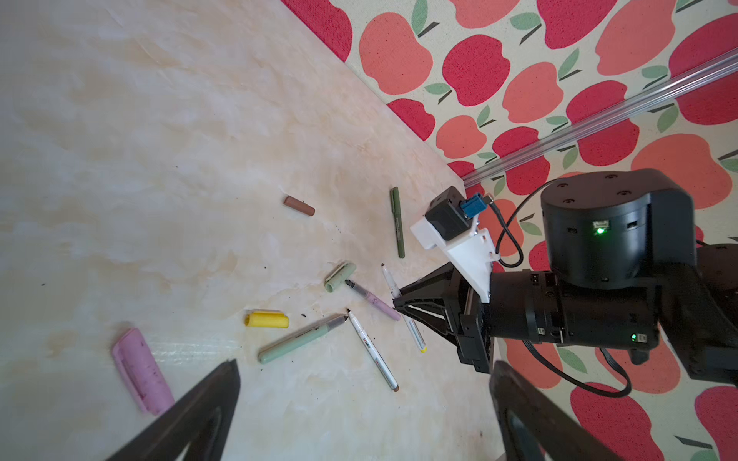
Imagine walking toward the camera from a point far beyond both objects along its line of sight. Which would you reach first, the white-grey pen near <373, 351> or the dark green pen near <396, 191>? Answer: The dark green pen
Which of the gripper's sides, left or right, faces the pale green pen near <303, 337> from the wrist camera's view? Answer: Left
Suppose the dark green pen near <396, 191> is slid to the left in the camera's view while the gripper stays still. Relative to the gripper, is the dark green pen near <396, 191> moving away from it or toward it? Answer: Toward it
